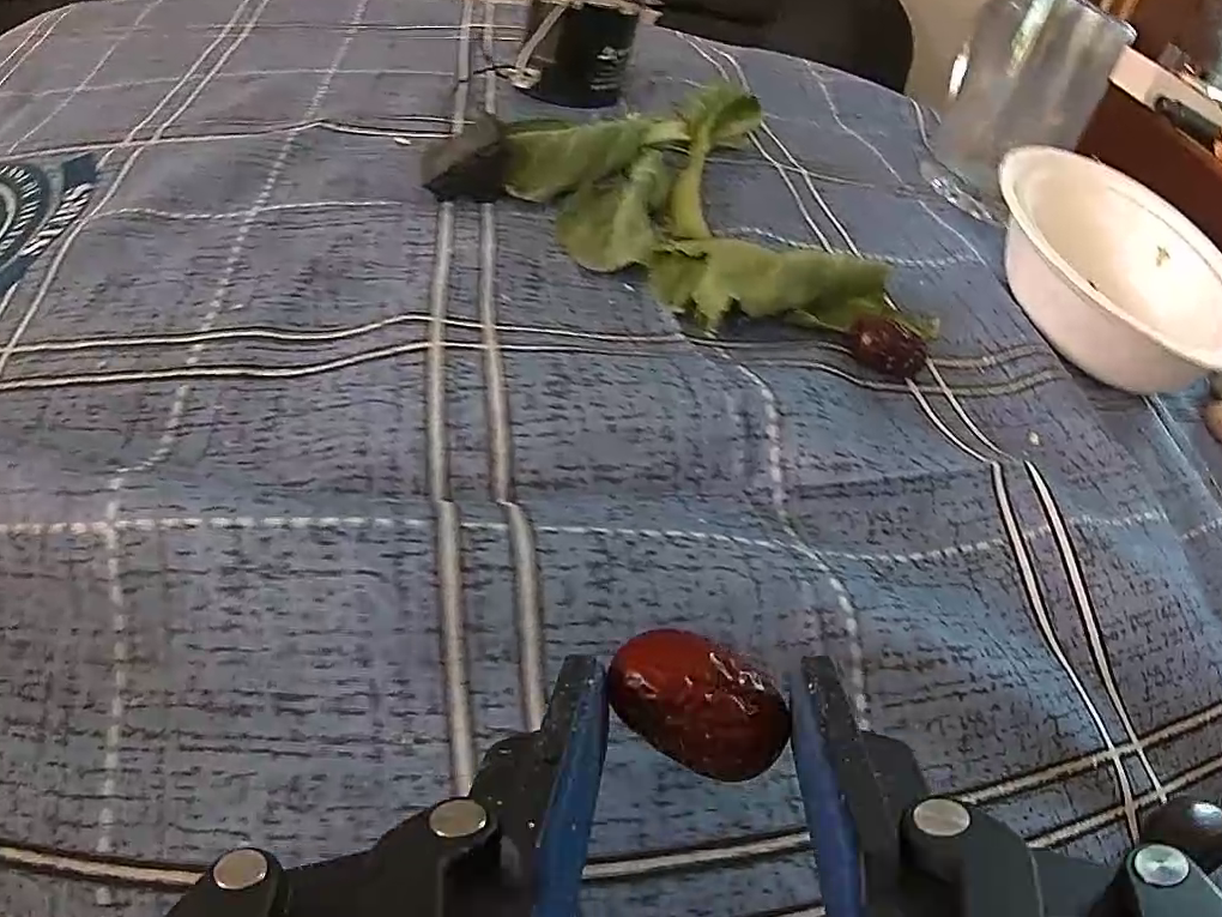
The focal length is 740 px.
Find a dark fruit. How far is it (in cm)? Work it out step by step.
Position in the image: (687, 692)
Edges: (619, 651), (779, 755)
Size in the image = √((779 − 619)² + (755 − 651)²) = 191 px
True size ≈ 3.2 cm
Depth = focal length × true size / size in the image = 740 × 3.2 / 191 = 12.4 cm
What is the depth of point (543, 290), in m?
0.221
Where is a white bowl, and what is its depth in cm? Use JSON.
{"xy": [1112, 275], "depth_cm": 33.1}
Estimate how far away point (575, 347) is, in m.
0.200
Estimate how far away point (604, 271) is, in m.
0.233
